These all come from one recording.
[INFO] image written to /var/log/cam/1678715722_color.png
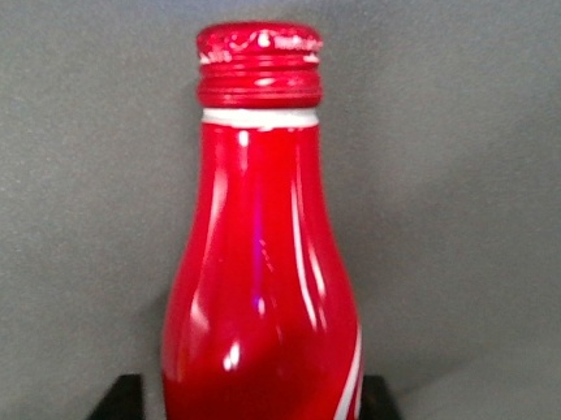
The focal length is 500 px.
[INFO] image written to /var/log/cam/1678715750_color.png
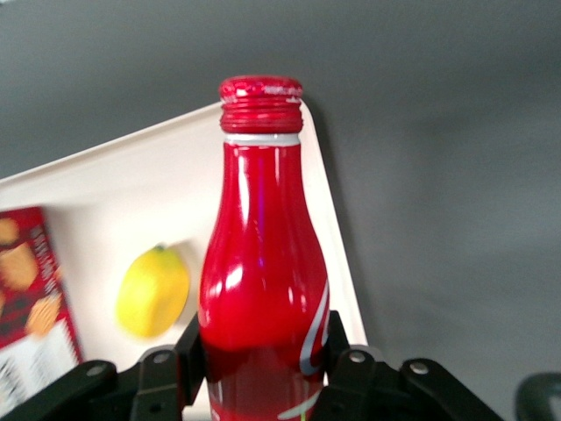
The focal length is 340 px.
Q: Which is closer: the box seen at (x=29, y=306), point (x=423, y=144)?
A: Point (x=423, y=144)
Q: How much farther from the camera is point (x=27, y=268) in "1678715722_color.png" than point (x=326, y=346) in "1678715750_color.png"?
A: 2.4 centimeters
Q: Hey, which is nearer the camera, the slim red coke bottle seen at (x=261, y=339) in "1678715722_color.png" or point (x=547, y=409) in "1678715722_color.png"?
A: The slim red coke bottle seen at (x=261, y=339) in "1678715722_color.png"
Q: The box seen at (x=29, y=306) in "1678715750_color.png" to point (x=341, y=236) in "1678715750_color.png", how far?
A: About 28.1 centimeters
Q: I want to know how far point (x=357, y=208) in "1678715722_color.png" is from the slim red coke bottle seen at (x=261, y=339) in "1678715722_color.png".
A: About 5.3 centimeters
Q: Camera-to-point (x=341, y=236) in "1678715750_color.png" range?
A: About 25.4 centimeters
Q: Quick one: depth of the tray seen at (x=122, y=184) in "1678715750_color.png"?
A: About 29.9 centimeters
